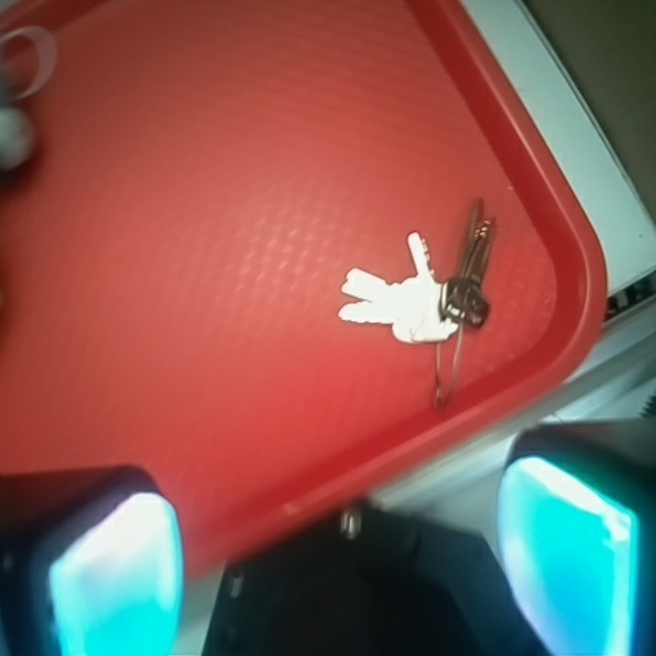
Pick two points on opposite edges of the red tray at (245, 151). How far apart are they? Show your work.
True span ≈ 28.9 cm
Edge pixels: (3, 287), (604, 287)
Span in the image = 604 - 3 = 601 px
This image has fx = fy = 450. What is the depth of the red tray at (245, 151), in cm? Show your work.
Distance = focal length · true span / span in the image = 450 · 28.9 / 601 = 21.6 cm
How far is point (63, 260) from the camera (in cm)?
21.8
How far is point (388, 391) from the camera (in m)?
0.212
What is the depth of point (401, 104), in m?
0.221
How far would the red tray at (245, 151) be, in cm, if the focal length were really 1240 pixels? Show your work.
Distance = focal length · true span / span in the image = 1240 · 28.9 / 601 = 59.6 cm
